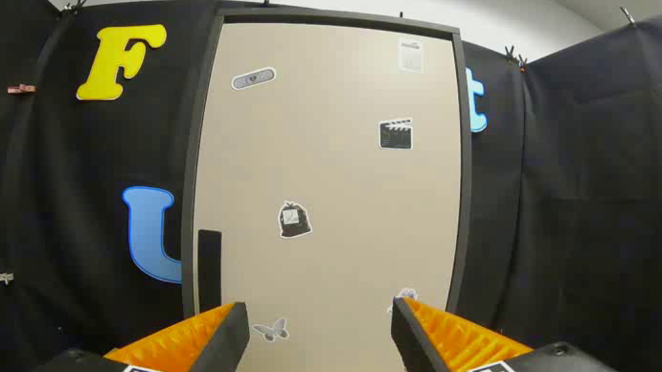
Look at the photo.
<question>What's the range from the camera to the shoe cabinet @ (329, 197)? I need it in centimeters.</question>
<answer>38.6 cm</answer>
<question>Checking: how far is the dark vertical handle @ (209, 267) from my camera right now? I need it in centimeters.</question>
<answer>37.1 cm</answer>
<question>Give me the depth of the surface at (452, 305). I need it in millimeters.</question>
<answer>388 mm</answer>
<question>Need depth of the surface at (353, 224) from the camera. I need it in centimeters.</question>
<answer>38.6 cm</answer>
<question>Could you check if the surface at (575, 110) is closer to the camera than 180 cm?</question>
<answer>yes</answer>
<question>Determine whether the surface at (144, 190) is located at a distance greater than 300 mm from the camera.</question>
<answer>yes</answer>
